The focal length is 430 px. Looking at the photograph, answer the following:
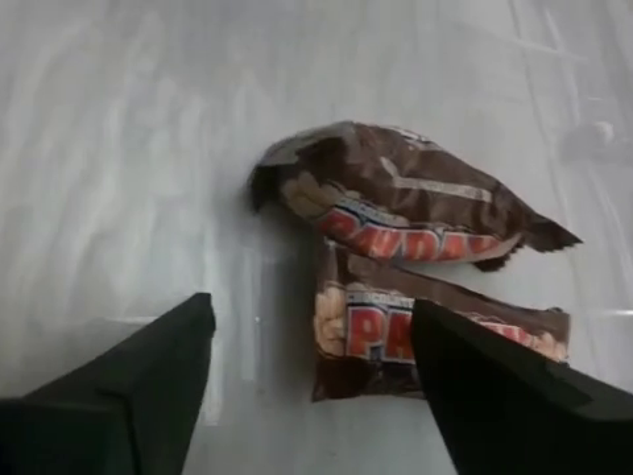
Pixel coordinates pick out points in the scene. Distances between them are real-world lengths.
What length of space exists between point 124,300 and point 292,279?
0.149 feet

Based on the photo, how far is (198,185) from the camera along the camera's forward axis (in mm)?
117

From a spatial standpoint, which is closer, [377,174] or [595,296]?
[377,174]

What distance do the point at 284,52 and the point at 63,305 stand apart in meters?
0.10

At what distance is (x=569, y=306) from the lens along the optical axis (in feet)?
0.56

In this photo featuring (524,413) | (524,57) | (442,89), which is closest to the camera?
(524,413)

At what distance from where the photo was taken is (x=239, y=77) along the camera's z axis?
13.3 cm

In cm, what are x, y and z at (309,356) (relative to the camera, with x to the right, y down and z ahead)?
(-0.2, 3.3, 11.9)

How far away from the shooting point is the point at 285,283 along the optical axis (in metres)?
0.12

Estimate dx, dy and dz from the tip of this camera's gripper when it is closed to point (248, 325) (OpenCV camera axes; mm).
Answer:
(-18, 4, 3)

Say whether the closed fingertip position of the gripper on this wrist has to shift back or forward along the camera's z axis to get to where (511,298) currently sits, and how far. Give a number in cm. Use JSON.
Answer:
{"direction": "forward", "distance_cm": 4.9}

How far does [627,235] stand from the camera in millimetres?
200

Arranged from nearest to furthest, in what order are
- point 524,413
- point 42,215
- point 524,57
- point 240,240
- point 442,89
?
point 524,413
point 42,215
point 240,240
point 442,89
point 524,57

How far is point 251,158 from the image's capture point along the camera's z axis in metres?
0.13

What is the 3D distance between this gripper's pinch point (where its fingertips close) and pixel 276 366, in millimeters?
19

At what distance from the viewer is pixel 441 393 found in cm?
9.4

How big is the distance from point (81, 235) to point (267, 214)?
50 mm

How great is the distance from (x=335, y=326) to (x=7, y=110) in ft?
0.32

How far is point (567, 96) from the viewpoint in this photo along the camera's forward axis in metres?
0.21

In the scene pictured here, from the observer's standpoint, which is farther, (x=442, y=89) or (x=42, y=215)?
(x=442, y=89)

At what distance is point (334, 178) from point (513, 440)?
6.5 cm

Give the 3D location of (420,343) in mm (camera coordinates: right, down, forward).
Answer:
(24, 25, 103)

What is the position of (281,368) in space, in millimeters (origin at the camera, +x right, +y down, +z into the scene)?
(-10, 35, 114)

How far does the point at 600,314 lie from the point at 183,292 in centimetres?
16.1

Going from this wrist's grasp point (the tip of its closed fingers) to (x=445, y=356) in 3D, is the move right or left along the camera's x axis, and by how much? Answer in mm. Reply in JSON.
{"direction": "right", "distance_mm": 26}

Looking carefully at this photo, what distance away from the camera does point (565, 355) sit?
0.13 m
